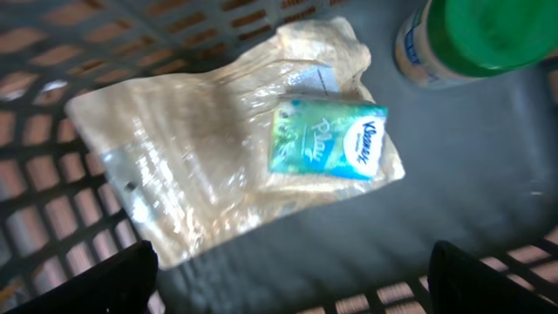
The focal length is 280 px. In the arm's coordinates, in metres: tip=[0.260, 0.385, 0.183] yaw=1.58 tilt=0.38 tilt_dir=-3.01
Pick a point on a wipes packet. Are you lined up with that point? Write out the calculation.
Wipes packet: pixel (328, 132)
Going straight down, the gripper lands at: (287, 186)
Error right in the image ≈ 0.027 m
Error up in the image ≈ 0.044 m
Image right, in the arm's axes = (cos(yaw), sin(yaw)) = (cos(1.58), sin(1.58)) = (-0.009, 1.000)
Image up, in the arm's axes = (-sin(yaw), cos(yaw)) = (-1.000, -0.009)
Move = error right × image right + error up × image up = 0.027 × (-0.009, 1.000) + 0.044 × (-1.000, -0.009) = (-0.044, 0.027) m
New position = tip + move = (0.260, 0.385) + (-0.044, 0.027) = (0.216, 0.412) m
Length of the move = √((-0.044)² + 0.027²) = 0.052 m
Lined up (within 0.02 m)? 0.052 ≥ 0.02, so no
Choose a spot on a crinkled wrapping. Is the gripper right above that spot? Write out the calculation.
Crinkled wrapping: pixel (175, 130)
Going straight down, the gripper lands at: (287, 186)
Error right in the image ≈ -0.089 m
Error up in the image ≈ 0.045 m
Image right, in the arm's axes = (cos(yaw), sin(yaw)) = (cos(1.58), sin(1.58)) = (-0.009, 1.000)
Image up, in the arm's axes = (-sin(yaw), cos(yaw)) = (-1.000, -0.009)
Move = error right × image right + error up × image up = -0.089 × (-0.009, 1.000) + 0.045 × (-1.000, -0.009) = (-0.044, -0.089) m
New position = tip + move = (0.260, 0.385) + (-0.044, -0.089) = (0.216, 0.296) m
Length of the move = √((-0.044)² + (-0.089)²) = 0.099 m
Lined up (within 0.02 m)? 0.099 ≥ 0.02, so no
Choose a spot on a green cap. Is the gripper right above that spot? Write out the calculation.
Green cap: pixel (491, 35)
Going straight down, the gripper lands at: (287, 186)
Error right in the image ≈ 0.111 m
Error up in the image ≈ 0.096 m
Image right, in the arm's axes = (cos(yaw), sin(yaw)) = (cos(1.58), sin(1.58)) = (-0.009, 1.000)
Image up, in the arm's axes = (-sin(yaw), cos(yaw)) = (-1.000, -0.009)
Move = error right × image right + error up × image up = 0.111 × (-0.009, 1.000) + 0.096 × (-1.000, -0.009) = (-0.097, 0.110) m
New position = tip + move = (0.260, 0.385) + (-0.097, 0.110) = (0.163, 0.495) m
Length of the move = √((-0.097)² + 0.110²) = 0.147 m
Lined up (within 0.02 m)? 0.147 ≥ 0.02, so no
